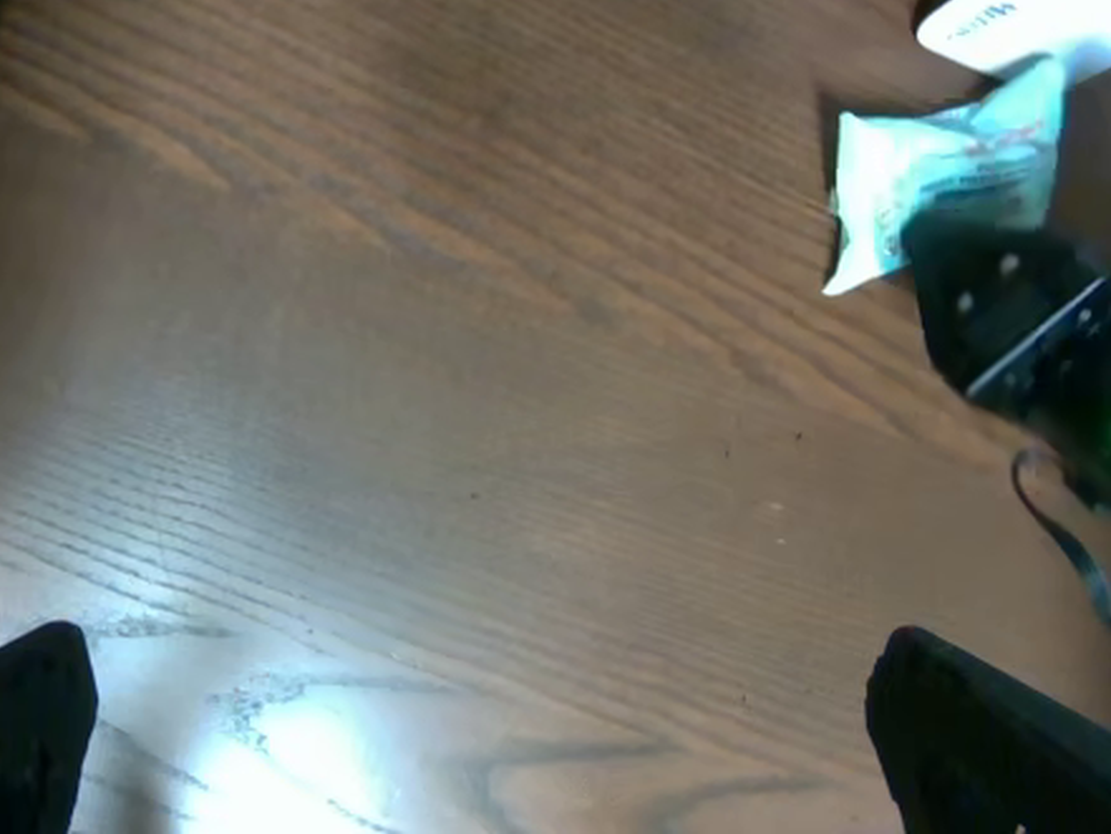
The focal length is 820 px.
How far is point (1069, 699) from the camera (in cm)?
44.7
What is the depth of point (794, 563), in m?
0.410
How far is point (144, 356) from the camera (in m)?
0.347
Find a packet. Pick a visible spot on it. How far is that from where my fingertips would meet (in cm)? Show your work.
Where the fingertips would meet: at (467, 671), depth ≈ 9.5 cm
Packet: at (938, 180), depth ≈ 38.7 cm
Forward = object depth - fingertip depth = 38.7 - 9.5 = 29.2 cm
Right of the fingertips ≈ 22.2 cm
Down from the fingertips ≈ -13.0 cm
Total distance = √(forward² + right² + down²) = √(29.2² + 22.2² + (-13.0)²) = 38.9 cm
